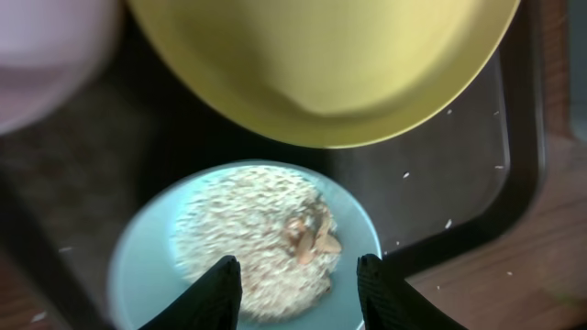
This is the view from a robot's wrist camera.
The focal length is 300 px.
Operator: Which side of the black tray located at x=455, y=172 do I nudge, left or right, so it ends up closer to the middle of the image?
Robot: right
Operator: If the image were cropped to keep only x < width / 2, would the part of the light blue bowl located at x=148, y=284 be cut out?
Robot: no
